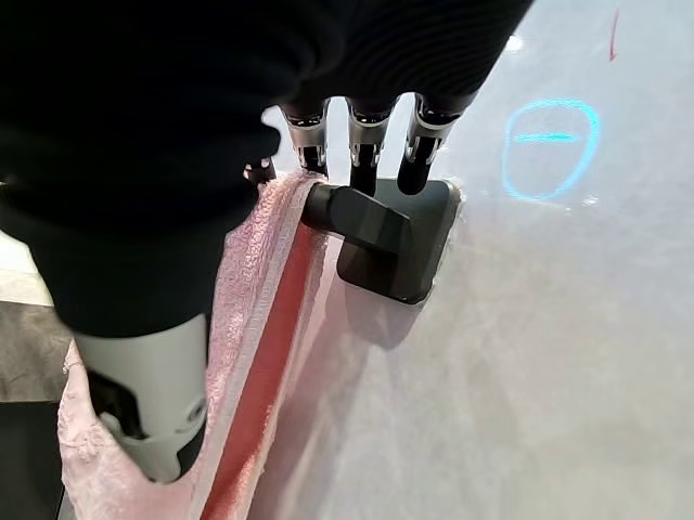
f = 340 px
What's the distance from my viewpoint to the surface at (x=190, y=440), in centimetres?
~8.9 centimetres
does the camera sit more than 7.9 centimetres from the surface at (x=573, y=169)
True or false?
true
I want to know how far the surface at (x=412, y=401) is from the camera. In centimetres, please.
~20.9 centimetres
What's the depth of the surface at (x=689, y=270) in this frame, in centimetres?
~14.1 centimetres
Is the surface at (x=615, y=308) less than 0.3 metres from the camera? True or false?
true
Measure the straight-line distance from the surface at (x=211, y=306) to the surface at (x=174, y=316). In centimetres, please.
~1.1 centimetres
